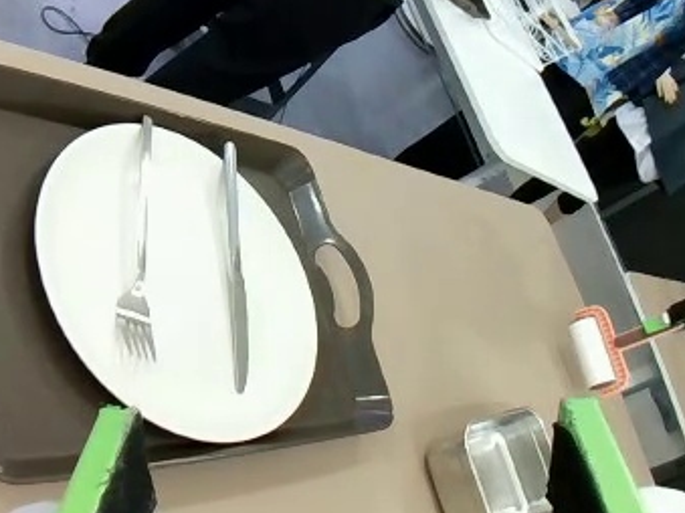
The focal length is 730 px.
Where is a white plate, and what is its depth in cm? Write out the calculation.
Pixel: (182, 390)
Edges: (71, 146), (280, 424)
Size in the image = √((280 − 71)² + (424 − 146)²) = 348 px
Real size ≈ 25.2 cm
Distance = focal length × real size ÷ size in the image = 730 × 25.2 ÷ 348 = 52.9 cm
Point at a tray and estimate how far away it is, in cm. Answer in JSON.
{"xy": [3, 122], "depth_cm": 48.3}
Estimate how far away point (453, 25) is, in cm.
147.3
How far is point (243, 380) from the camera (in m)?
0.529
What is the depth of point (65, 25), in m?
1.624
